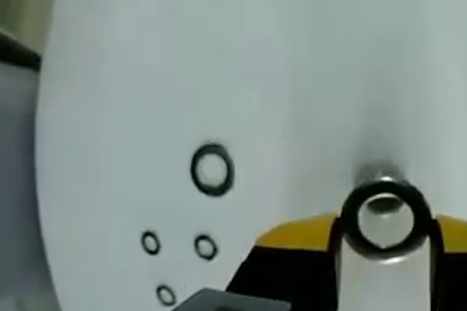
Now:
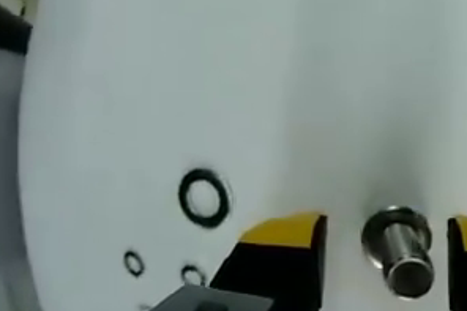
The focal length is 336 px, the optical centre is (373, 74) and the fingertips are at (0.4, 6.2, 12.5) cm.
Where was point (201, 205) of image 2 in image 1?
[210, 175]
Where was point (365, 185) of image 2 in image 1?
[354, 158]
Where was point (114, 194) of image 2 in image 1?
[131, 180]
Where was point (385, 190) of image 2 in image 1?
[373, 164]
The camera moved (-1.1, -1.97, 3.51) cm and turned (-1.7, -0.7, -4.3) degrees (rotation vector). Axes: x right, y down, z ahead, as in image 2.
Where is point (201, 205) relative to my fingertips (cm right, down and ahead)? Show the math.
Match in image 1: (210, 175)
Lens distortion: too large to triangulate
Depth ≈ 16.5 cm
Right of the camera ≈ -9.9 cm
Down from the camera ≈ 7.6 cm
Offset = (right, down, depth) - fingertips = (-9.9, 7.6, 16.5) - (0.4, 6.2, 12.5) = (-10.3, 1.4, 4.0) cm
If I closed now, would that point be between the fingertips? no
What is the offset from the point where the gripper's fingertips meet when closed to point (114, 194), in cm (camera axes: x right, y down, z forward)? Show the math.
Match in image 1: (131, 180)
Lens distortion: too large to triangulate
Depth ≈ 16.2 cm
Right of the camera ≈ -17.2 cm
Down from the camera ≈ 8.0 cm
Offset = (right, down, depth) - fingertips = (-17.2, 8.0, 16.2) - (0.4, 6.2, 12.5) = (-17.6, 1.8, 3.7) cm
If I closed now, would that point be between the fingertips? no
